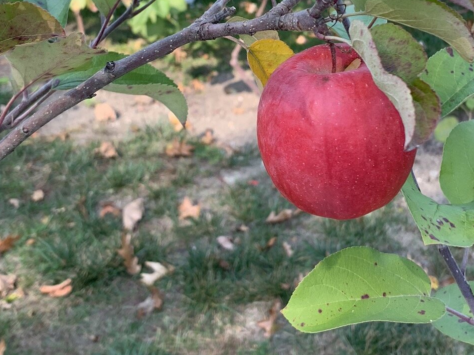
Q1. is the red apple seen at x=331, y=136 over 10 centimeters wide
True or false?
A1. False

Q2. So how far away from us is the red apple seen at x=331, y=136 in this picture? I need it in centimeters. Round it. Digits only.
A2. 41

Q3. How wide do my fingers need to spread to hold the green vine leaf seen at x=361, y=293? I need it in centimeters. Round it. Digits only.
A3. 4

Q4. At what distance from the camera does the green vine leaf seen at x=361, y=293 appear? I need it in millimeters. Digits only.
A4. 457

